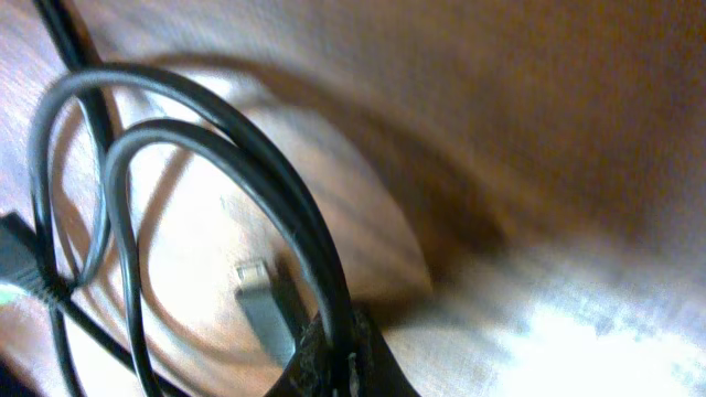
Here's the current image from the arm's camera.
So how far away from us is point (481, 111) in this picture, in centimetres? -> 6.4
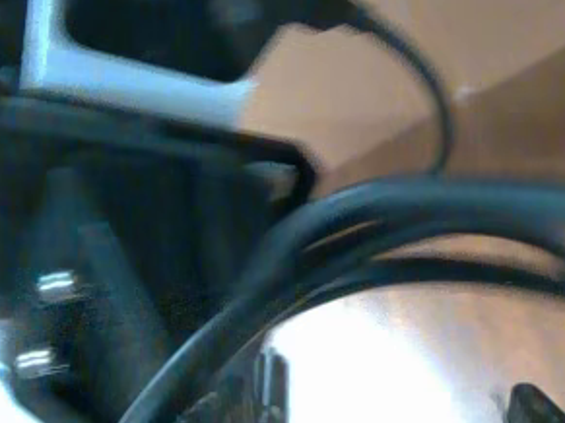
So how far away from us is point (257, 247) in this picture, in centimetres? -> 14.6
